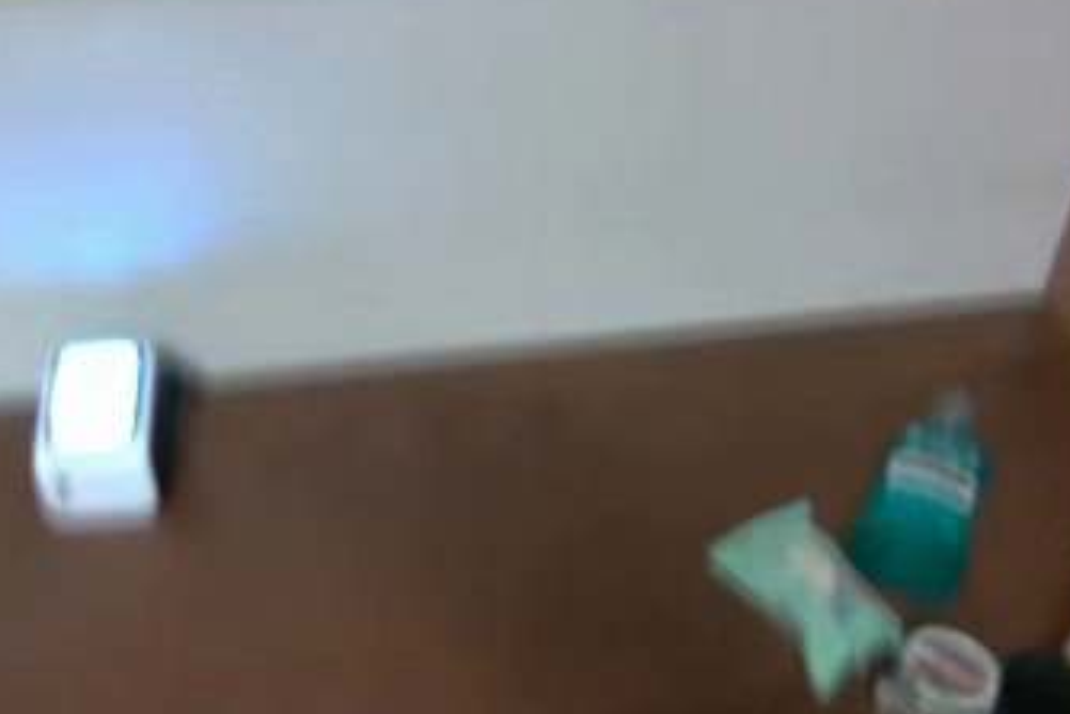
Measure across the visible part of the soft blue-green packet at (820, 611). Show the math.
Physical span ≈ 12.5 cm
Edge pixels: (749, 523), (866, 667)
Span in the image = √((866 - 749)² + (667 - 523)²) = 186 px
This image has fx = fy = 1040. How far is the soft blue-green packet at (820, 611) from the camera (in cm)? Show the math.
Depth = focal length × physical span / span in the image = 1040 × 12.5 / 186 = 69.9 cm
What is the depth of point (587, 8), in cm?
72.3
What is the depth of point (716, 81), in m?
0.768
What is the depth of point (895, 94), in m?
0.786
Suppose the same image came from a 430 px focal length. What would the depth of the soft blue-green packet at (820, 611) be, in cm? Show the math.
Depth = focal length × physical span / span in the image = 430 × 12.5 / 186 = 28.9 cm
